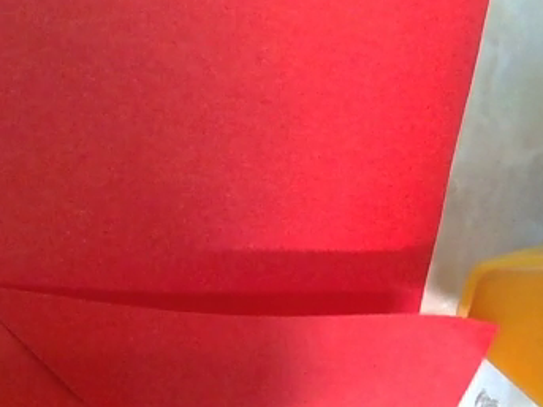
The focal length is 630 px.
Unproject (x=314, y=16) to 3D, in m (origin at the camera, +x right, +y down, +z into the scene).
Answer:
(0.007, -0.031, 0.108)

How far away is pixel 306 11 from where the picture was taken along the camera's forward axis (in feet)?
0.35

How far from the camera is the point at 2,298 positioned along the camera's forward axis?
80 mm

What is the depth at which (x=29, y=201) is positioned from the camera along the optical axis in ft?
0.27

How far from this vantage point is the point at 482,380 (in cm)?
16.9

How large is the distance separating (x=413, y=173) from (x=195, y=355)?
0.202 feet

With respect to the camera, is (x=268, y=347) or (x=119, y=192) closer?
(x=119, y=192)

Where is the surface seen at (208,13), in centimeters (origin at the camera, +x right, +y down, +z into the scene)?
(-0.9, -2.8, 9.4)

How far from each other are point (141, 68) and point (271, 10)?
25mm

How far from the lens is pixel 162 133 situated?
0.306ft

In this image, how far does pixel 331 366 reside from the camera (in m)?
0.12

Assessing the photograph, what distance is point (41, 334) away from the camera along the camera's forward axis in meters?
0.09

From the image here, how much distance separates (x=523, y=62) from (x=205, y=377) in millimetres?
108

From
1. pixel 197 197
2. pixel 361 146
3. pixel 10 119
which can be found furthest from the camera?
pixel 361 146

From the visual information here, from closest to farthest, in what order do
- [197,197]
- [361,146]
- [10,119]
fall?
[10,119], [197,197], [361,146]

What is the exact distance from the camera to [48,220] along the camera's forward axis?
8.4 cm

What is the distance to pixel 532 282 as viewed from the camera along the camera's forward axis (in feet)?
0.33

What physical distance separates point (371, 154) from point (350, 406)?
0.05 meters

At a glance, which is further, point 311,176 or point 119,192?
point 311,176

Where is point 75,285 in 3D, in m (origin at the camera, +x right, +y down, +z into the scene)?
(-0.028, 0.012, 0.088)

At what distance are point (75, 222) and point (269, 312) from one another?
43mm

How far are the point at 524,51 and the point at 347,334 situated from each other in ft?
0.27

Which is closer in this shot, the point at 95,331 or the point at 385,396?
the point at 95,331
